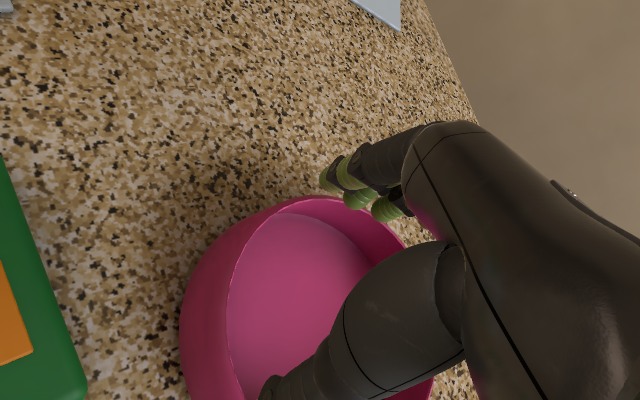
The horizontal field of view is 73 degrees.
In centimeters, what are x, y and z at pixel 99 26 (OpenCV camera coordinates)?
(-14.8, -11.6, 29.1)

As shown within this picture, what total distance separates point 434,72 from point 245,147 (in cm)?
29.3

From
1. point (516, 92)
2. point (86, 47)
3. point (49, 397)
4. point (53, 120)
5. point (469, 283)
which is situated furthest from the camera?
point (516, 92)

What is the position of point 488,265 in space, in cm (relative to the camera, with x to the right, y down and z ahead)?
(3.3, 1.3, 8.5)

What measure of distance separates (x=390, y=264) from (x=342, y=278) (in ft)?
0.75

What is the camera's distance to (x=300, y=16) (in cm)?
41.2

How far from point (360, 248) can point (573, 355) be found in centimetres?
27.8

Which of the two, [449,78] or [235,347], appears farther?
[449,78]

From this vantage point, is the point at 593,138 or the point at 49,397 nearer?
the point at 49,397

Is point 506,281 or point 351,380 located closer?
point 506,281

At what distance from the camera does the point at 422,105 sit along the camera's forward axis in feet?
1.56

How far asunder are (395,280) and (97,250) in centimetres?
20.2

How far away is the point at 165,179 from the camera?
280mm

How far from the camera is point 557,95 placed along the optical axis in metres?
1.03

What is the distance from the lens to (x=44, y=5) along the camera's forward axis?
0.28 meters

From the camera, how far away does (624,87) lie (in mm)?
926

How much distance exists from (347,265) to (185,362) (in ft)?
0.47

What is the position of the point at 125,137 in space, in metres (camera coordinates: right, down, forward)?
(-0.123, -0.040, 0.275)

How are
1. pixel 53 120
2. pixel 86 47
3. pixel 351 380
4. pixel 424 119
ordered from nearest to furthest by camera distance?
pixel 351 380
pixel 53 120
pixel 86 47
pixel 424 119

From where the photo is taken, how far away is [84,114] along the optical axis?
0.870 ft

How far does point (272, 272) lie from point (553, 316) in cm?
23.9

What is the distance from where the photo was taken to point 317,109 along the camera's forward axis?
0.38m

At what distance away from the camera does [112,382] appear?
226 mm
